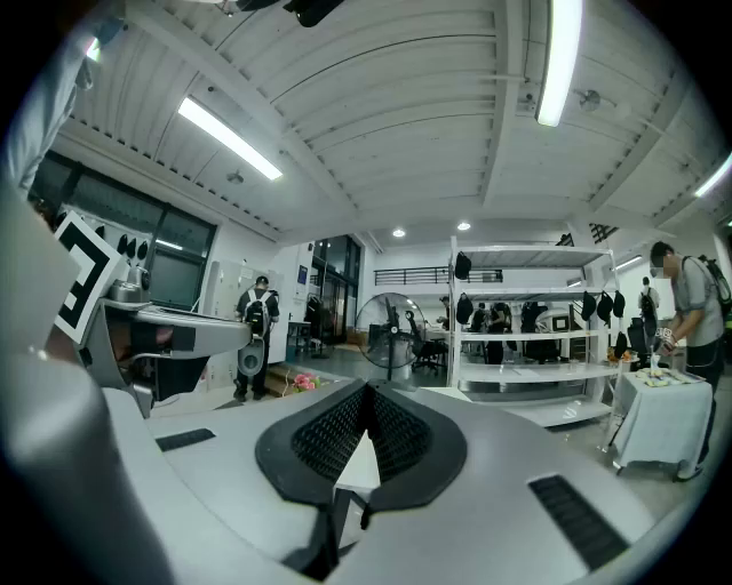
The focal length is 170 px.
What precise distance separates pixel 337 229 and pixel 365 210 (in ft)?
1.89

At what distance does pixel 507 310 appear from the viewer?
8.403ft

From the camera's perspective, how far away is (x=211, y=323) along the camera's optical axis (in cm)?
11.3

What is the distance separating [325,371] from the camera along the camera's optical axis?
265.9cm

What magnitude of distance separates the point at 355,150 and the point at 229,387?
344.3cm

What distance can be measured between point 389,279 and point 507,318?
5.62 meters

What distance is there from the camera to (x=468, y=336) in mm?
1395

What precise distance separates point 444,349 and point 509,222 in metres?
4.52

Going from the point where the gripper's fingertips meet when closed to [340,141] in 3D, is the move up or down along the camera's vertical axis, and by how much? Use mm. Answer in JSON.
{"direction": "up", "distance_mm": 1652}

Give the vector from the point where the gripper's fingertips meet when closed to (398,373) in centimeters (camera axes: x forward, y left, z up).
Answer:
(263.6, -52.6, -123.2)

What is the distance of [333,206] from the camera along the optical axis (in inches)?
99.14

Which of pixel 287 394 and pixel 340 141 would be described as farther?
pixel 287 394

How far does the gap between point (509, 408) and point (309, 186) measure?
12.186 ft

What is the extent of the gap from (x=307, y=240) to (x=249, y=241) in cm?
109.5

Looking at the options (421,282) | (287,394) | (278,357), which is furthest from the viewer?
(421,282)

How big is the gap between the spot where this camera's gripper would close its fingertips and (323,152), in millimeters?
2232

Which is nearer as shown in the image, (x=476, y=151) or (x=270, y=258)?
(x=476, y=151)

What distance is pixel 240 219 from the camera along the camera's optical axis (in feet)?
8.22

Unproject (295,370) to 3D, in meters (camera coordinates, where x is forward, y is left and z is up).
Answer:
(2.671, 1.217, -1.256)

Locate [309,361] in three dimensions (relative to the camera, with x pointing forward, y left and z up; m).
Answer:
(3.240, 1.164, -1.301)

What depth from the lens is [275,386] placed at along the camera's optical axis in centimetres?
214.5

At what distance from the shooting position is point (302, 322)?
3.72m

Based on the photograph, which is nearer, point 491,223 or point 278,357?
point 278,357

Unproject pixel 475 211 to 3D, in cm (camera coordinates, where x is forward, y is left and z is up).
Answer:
(203.1, -149.0, 117.7)

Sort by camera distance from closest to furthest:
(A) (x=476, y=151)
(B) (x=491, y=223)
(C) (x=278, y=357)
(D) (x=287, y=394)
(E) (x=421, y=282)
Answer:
1. (A) (x=476, y=151)
2. (D) (x=287, y=394)
3. (C) (x=278, y=357)
4. (B) (x=491, y=223)
5. (E) (x=421, y=282)

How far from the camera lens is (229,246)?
2439mm

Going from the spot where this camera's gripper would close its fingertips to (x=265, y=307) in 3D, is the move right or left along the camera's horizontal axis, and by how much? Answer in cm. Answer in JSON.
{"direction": "left", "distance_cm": 127.5}
